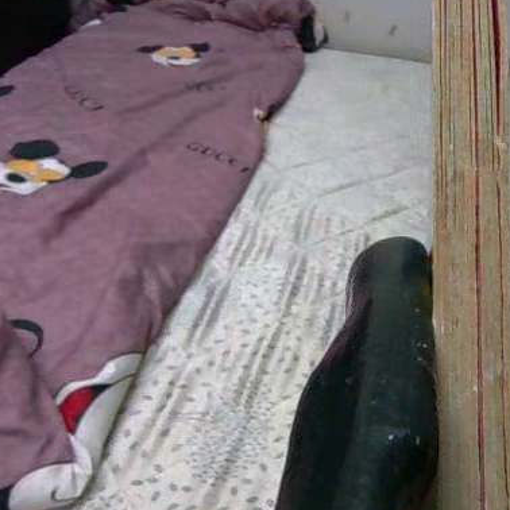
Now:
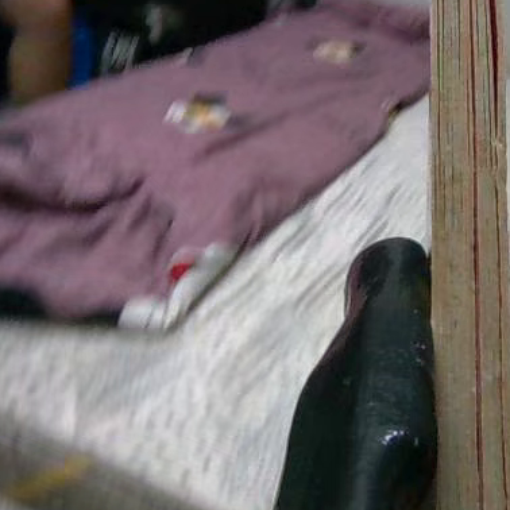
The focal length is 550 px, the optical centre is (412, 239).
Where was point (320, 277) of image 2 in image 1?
[253, 352]
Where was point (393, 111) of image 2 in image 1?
[265, 121]
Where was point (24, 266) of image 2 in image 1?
out of view
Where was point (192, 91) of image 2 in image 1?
[7, 144]
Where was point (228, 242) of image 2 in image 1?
[130, 347]
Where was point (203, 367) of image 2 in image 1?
out of view
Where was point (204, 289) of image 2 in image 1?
[115, 418]
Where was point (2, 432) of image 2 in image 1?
out of view
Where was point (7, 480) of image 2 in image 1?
out of view
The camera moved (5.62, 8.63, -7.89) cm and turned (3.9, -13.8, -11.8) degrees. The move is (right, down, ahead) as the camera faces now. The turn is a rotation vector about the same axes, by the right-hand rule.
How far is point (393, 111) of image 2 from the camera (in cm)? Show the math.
In image 1: (265, 121)
Lens distortion: small
With the camera's turn undone = (265, 121) rotated by (-3.9, 13.8, 11.8) degrees = (423, 149)
Shift in y = 149 − 111 = 38 px
Pixels from centre = 149 − 239 = -90 px
Depth = (focal length × move down − pixels from centre × move ahead) / shift = (550 × 8.63 − (-90) × (-7.89)) / 38 = (4746.5 − 710.1) / 38 = 4036.4 / 38 = 106.2 cm
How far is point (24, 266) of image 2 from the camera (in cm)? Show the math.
In image 1: out of view, so can't triangulate
Depth ≈ 49.0 cm
